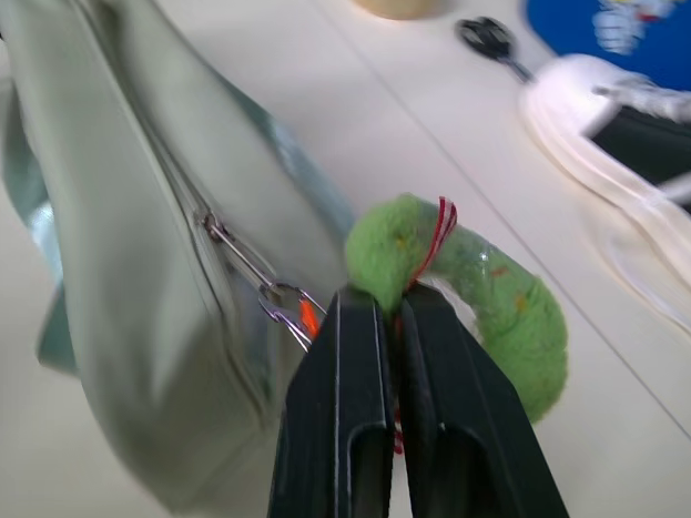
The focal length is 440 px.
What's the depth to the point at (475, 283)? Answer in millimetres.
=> About 97 millimeters
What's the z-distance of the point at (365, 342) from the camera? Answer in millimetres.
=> About 70 millimeters
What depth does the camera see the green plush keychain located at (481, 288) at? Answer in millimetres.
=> About 97 millimeters
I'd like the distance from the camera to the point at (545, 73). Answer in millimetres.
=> About 398 millimeters
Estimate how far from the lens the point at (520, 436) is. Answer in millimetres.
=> About 60 millimeters
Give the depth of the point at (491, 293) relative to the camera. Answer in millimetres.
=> About 97 millimeters
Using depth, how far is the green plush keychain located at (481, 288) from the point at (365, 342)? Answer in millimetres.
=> About 39 millimeters
